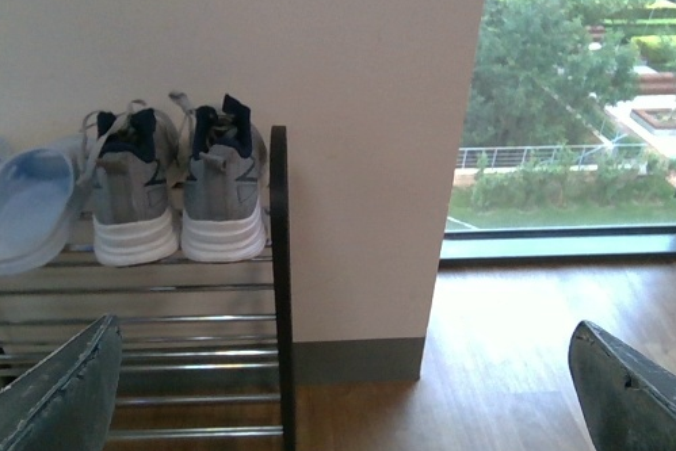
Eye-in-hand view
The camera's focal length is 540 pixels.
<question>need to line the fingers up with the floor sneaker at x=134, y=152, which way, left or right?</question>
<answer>left</answer>
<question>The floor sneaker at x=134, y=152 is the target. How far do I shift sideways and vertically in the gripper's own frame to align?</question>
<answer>167 mm left and 134 mm down</answer>
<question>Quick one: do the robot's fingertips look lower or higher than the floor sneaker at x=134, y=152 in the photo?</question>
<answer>lower</answer>
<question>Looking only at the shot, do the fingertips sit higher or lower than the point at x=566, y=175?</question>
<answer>lower</answer>
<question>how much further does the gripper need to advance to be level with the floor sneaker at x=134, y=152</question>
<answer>391 mm</answer>
